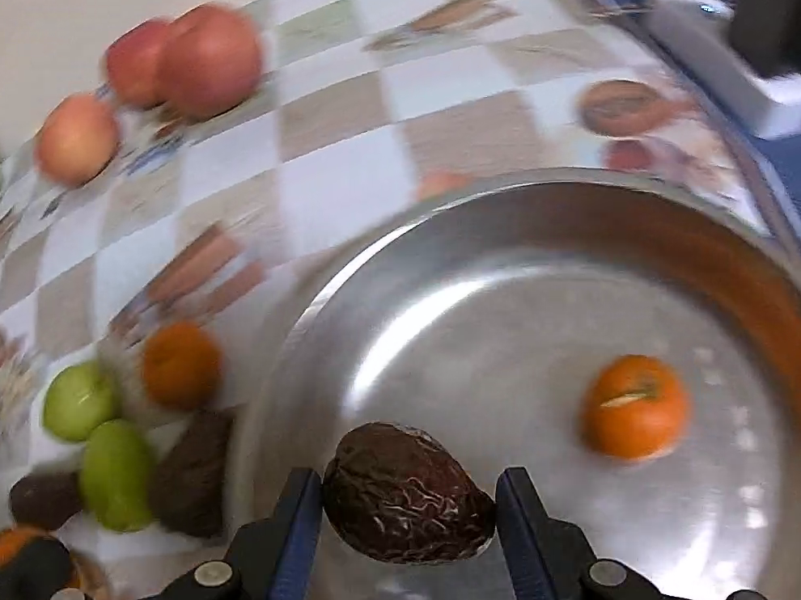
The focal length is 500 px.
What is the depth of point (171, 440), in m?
0.214
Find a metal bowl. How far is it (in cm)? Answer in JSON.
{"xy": [769, 282], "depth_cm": 14.9}
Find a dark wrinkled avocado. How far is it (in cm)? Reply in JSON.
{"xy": [406, 506], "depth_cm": 10.5}
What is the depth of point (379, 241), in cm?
18.5
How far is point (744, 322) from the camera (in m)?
0.162
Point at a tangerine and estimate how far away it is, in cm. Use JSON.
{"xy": [633, 405], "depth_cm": 14.3}
